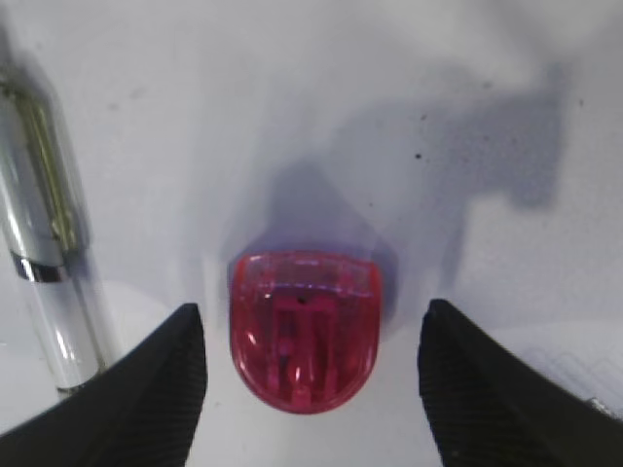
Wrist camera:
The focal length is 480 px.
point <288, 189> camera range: 12.1 centimeters.
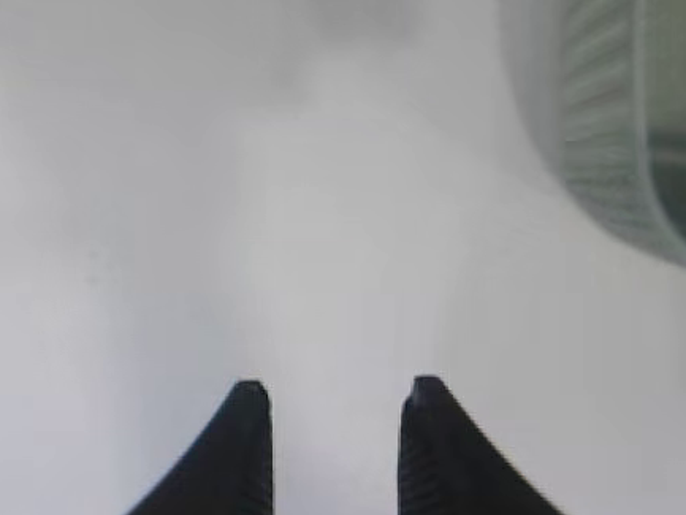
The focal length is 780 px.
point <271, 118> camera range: 27.7 centimeters.
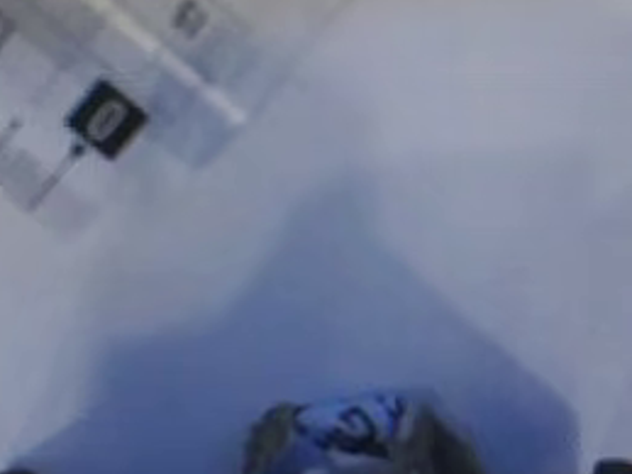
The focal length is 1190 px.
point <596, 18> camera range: 10.7 centimeters.
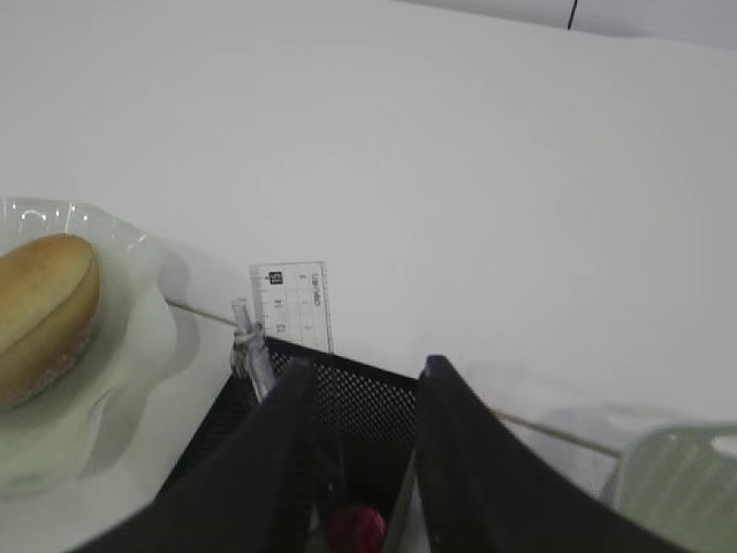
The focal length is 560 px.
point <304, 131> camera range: 52.7 centimeters.
